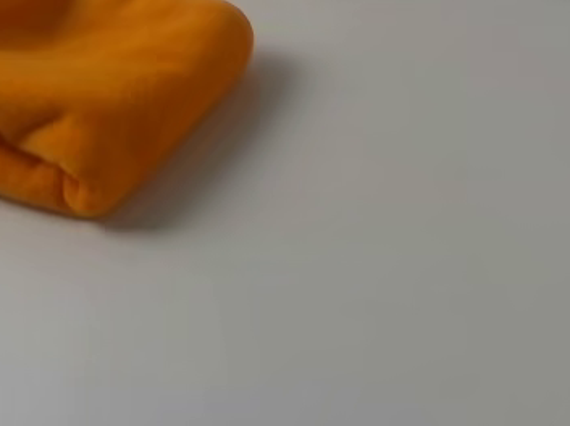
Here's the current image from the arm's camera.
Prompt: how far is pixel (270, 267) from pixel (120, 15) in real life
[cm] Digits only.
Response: 18.9

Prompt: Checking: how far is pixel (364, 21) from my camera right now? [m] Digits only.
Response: 0.594

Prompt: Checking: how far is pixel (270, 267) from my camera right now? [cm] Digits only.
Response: 45.4

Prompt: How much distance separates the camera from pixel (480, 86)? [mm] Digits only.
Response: 539

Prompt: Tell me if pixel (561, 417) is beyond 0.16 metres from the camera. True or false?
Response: true

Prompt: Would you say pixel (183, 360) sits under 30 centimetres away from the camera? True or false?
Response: false

